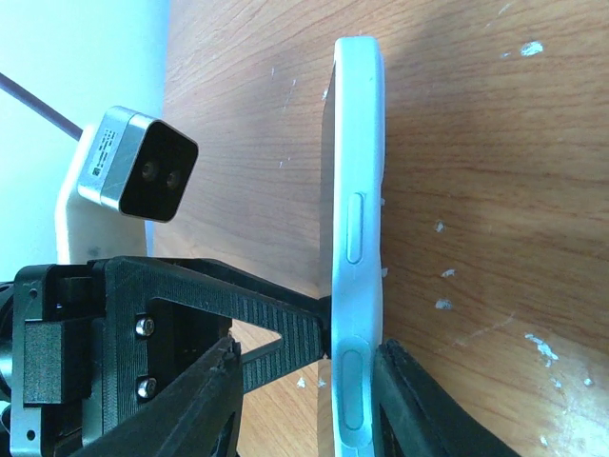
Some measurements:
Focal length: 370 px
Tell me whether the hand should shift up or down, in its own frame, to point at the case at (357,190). up
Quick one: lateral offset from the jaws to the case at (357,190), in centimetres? right by 1.1 centimetres
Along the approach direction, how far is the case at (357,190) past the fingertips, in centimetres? approximately 1.6 centimetres
